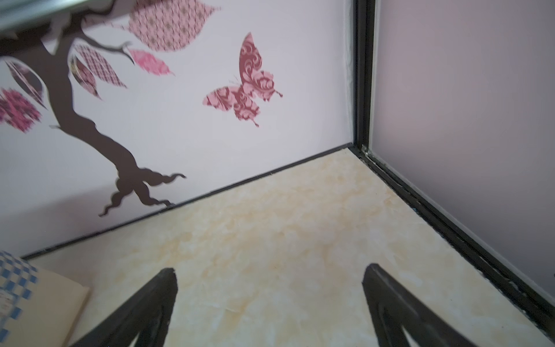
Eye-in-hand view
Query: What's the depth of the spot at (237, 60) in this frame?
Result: ~42.5 cm.
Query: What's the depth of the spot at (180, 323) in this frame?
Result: ~29.2 cm.
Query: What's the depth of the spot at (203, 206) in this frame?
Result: ~48.3 cm.
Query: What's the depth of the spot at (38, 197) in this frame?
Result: ~47.9 cm.
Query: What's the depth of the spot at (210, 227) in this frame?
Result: ~42.5 cm.
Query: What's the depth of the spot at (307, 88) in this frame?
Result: ~48.2 cm.
